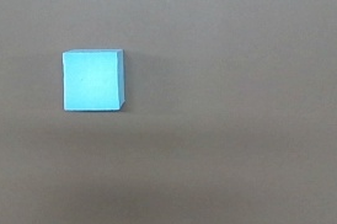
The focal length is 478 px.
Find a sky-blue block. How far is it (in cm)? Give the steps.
Location: (92, 80)
Opposite edges: (94, 49), (94, 111)
Size in the image = 111 - 49 = 62 px
Real size: about 6.5 cm
Distance = focal length * real size / size in the image = 478 * 6.5 / 62 = 50.1 cm
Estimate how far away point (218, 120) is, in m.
0.57
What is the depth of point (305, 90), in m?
0.56
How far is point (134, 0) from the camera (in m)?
0.55
